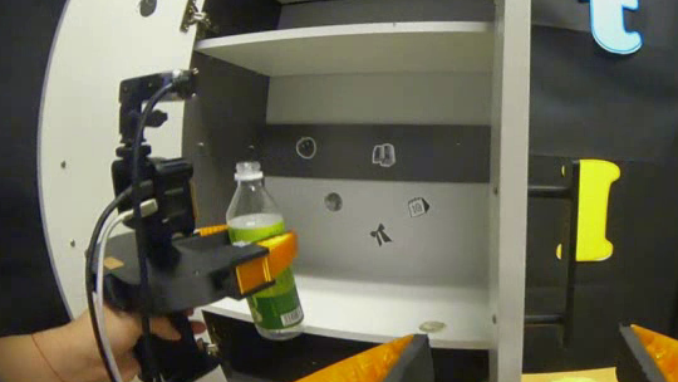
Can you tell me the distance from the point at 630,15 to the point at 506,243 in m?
1.10

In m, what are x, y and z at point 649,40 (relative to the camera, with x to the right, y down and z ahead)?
(0.831, -0.489, 0.800)

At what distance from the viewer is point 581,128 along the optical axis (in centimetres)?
89.8

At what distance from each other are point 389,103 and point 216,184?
1.264ft

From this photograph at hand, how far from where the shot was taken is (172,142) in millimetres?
580

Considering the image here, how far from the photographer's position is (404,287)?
0.75 m

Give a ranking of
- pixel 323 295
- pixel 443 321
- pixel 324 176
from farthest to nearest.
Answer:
pixel 324 176 → pixel 323 295 → pixel 443 321

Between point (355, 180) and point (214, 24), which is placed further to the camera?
point (355, 180)

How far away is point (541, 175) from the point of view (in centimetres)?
94.7

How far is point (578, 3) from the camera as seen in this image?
0.86m

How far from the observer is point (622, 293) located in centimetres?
91.2

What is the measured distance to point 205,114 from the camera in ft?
2.17

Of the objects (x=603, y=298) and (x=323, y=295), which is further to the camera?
(x=603, y=298)

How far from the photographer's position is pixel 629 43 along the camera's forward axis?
81.8cm

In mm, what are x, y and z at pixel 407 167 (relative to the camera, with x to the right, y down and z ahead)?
(137, -53, 799)

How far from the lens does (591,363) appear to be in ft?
3.15

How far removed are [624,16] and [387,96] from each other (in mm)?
756

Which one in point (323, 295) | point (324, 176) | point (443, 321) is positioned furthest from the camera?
point (324, 176)

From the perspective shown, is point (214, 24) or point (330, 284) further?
point (330, 284)

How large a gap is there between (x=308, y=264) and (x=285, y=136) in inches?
12.33

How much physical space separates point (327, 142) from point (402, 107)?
0.18m

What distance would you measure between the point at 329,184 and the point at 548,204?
57.4 centimetres

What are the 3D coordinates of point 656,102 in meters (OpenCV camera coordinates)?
(0.840, -0.274, 0.815)
